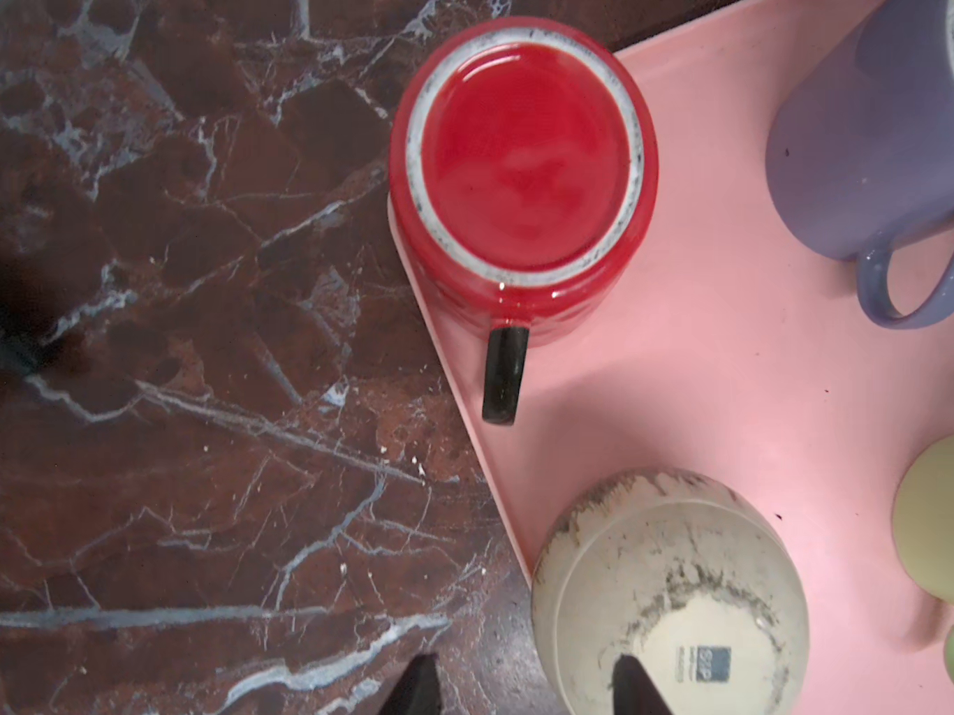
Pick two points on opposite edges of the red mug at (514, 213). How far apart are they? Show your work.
Real size ~ 8.0 cm
Opposite edges: (411, 262), (656, 148)
Size in pixels = sqrt((656 - 411)**2 + (262 - 148)**2) = 270 px
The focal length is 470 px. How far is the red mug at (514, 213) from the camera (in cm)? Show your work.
Depth = focal length * real size / size in pixels = 470 * 8.0 / 270 = 13.9 cm
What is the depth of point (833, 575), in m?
0.240
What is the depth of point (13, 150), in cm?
21.3
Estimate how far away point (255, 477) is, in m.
0.226
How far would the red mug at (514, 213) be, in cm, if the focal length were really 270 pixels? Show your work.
Depth = focal length * real size / size in pixels = 270 * 8.0 / 270 = 8.0 cm
